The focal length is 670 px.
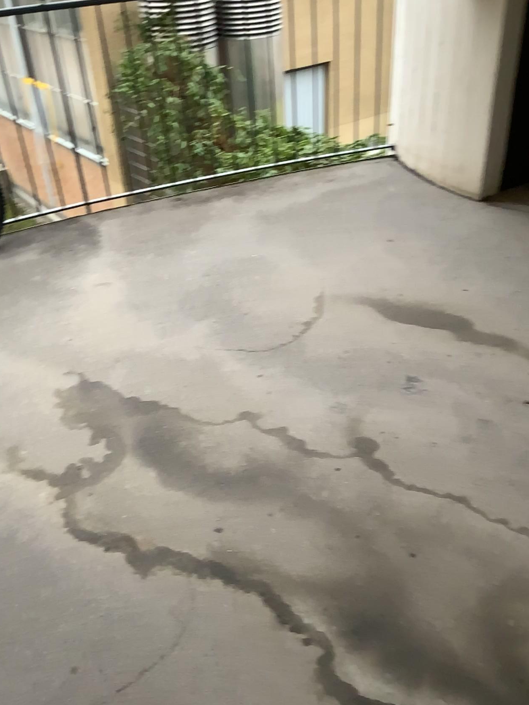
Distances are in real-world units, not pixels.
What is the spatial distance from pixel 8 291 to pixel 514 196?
8.40 ft

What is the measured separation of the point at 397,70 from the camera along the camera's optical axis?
402cm

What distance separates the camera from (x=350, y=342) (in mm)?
2464

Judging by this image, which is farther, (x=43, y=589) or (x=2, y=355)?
(x=2, y=355)

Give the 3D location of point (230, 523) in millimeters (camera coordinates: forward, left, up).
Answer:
(1771, 91, -449)

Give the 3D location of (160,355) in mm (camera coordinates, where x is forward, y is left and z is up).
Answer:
(2452, 381, -10)

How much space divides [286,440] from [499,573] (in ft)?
2.29

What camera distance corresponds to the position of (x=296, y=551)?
1.68 meters

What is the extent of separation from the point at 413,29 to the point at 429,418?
102 inches

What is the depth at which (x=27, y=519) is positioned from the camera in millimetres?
1795

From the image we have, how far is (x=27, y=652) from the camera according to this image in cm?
147

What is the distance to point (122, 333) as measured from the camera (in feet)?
8.50

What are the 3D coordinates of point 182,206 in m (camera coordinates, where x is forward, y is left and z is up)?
(3.71, 0.45, 0.81)

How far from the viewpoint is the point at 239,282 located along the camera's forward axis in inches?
114

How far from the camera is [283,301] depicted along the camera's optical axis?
108 inches

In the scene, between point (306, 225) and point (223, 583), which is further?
point (306, 225)

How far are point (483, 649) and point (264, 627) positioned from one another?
18.4 inches

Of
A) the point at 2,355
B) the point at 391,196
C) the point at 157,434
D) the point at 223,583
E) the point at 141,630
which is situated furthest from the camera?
the point at 391,196

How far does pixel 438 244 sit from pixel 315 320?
88cm

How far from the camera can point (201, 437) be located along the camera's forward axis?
2058mm

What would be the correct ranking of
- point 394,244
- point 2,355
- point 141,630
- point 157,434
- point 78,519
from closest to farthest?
1. point 141,630
2. point 78,519
3. point 157,434
4. point 2,355
5. point 394,244

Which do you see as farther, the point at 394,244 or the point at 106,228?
the point at 106,228

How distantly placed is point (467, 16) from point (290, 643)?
297 centimetres
